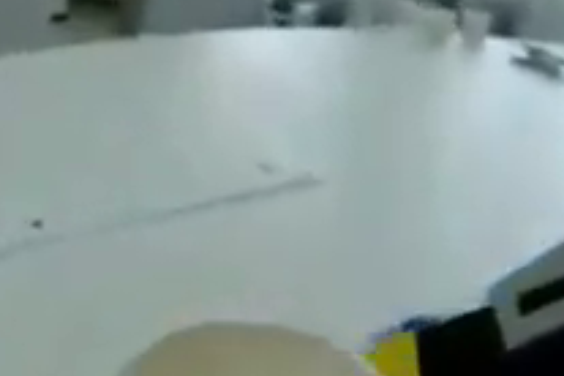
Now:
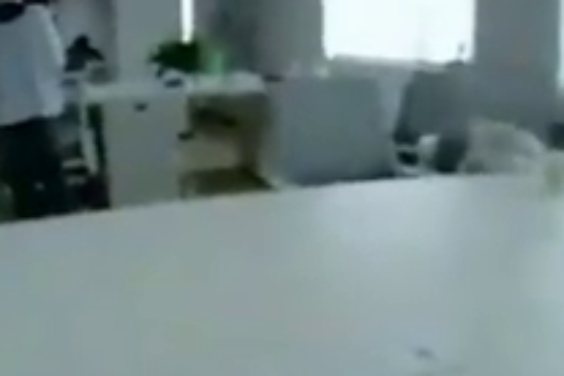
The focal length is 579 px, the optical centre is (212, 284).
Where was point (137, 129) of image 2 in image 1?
[8, 6]
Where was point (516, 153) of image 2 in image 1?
[398, 18]
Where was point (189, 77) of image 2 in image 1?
out of view
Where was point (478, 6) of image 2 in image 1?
out of view
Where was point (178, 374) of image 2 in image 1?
out of view
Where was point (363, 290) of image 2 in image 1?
[208, 115]
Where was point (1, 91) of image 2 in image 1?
out of view
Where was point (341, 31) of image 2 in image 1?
out of view
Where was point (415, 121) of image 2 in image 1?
out of view
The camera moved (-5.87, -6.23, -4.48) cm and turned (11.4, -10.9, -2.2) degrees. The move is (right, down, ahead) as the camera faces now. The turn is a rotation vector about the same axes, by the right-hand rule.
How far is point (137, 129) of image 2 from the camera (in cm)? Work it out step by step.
Match in image 1: (8, 6)
Lens distortion: too large to triangulate
Depth ≈ 308.8 cm
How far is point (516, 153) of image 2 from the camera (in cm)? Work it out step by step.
Match in image 1: (398, 18)
Lens distortion: too large to triangulate
Depth ≈ 182.8 cm
